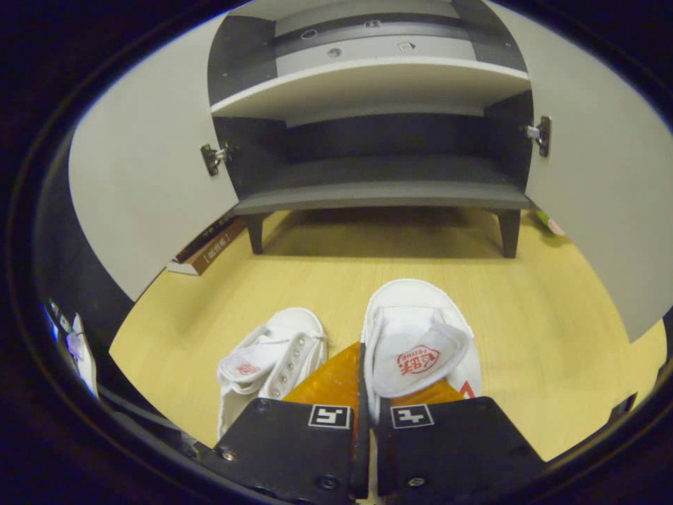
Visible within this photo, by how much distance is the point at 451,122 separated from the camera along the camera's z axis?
400mm

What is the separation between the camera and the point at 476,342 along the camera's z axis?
0.203 meters

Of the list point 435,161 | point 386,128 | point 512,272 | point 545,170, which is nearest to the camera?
point 545,170

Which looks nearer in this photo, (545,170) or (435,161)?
(545,170)

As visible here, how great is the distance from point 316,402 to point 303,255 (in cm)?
34.2

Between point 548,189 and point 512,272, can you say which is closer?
point 548,189

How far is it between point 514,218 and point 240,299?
1.499 feet

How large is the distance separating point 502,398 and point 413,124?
609 millimetres

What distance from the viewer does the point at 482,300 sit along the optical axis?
0.248 meters

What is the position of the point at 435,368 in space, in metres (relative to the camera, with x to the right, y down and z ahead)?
(0.051, 0.071, 0.097)

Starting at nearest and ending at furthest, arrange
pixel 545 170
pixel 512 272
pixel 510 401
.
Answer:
1. pixel 510 401
2. pixel 545 170
3. pixel 512 272

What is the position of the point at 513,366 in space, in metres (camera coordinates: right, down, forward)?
(0.191, 0.146, 0.160)

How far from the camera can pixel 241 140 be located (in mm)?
340

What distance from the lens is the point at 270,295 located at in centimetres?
33.8

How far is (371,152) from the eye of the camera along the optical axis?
19.98 inches

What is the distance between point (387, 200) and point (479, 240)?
21.6 centimetres

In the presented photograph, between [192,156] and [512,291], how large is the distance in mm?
514

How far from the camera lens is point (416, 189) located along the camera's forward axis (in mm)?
272

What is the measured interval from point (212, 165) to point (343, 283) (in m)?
0.292

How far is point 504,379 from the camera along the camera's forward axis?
15.3cm

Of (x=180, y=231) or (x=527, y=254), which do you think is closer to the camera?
(x=180, y=231)

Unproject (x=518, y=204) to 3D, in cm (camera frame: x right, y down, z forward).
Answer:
(23.0, -7.3, 21.3)

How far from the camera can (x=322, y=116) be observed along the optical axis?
47.3cm
